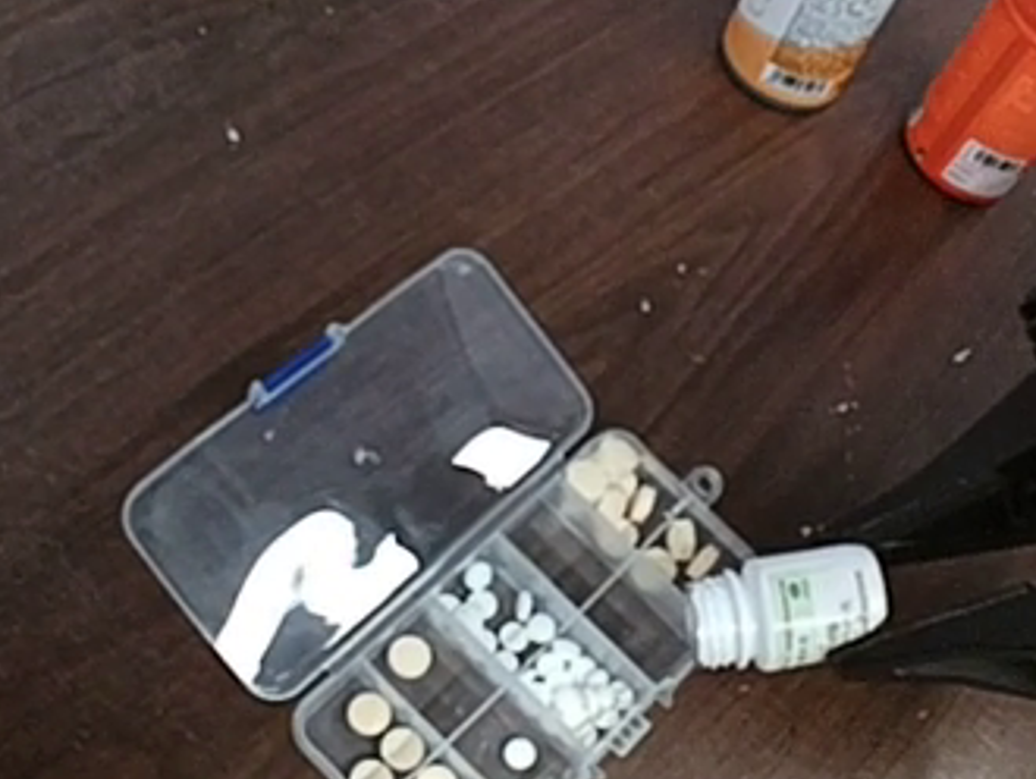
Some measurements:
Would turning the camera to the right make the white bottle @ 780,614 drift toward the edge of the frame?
no
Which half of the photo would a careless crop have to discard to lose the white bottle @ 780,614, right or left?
right
